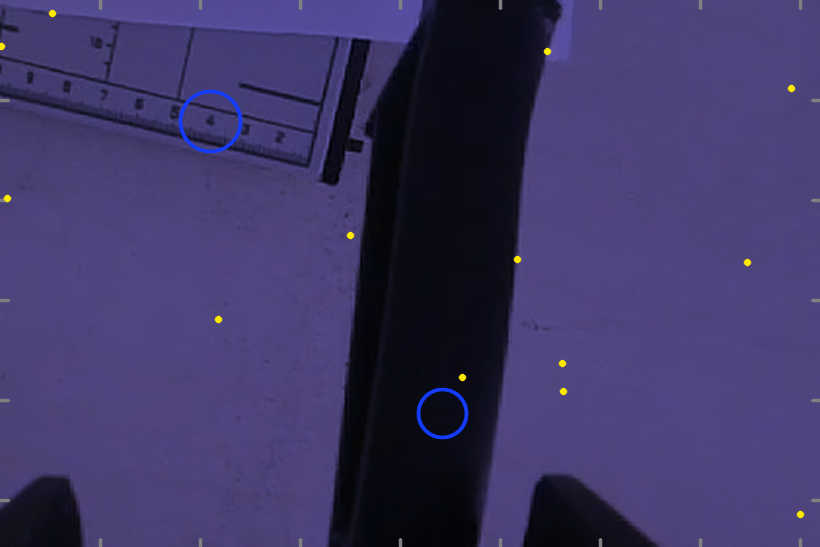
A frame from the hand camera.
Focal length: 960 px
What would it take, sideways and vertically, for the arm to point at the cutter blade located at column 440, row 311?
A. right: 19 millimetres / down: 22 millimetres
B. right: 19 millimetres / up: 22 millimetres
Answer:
B
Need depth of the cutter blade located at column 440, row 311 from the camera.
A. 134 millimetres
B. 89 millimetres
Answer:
A
